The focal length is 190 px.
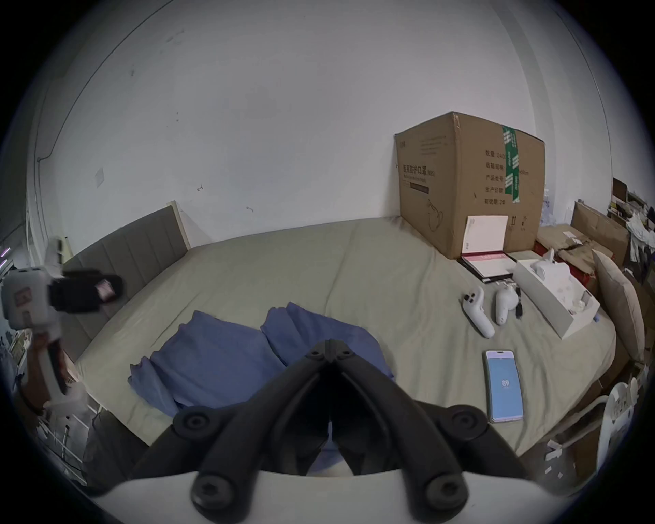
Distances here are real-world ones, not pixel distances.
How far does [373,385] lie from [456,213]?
2.142 ft

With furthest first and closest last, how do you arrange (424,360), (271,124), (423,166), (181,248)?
(181,248)
(271,124)
(423,166)
(424,360)

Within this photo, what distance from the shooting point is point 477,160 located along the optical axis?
439 millimetres

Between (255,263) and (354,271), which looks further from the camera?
(255,263)

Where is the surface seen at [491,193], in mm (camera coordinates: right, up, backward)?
(560, 234, -479)

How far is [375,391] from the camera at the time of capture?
2.45 inches

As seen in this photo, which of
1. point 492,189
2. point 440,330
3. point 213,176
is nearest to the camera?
point 440,330

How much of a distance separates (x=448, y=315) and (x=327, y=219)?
0.917m

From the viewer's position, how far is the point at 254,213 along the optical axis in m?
1.147

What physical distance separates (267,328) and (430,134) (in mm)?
834

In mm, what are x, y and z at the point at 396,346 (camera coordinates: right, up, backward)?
(135, -165, -339)

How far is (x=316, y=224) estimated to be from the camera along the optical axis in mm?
1182

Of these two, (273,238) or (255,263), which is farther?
(273,238)

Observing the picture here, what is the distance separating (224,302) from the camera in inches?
21.48

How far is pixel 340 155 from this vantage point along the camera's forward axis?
0.993m

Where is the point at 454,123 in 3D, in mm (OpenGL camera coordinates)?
(383, 417, -398)

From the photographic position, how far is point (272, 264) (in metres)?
0.736

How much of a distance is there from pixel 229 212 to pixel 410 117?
1.273 metres

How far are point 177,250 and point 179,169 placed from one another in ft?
1.875

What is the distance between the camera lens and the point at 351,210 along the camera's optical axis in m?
1.141

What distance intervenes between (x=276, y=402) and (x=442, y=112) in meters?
1.441

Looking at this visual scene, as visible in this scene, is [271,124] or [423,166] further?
[271,124]

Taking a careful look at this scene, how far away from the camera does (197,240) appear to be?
122.1 cm
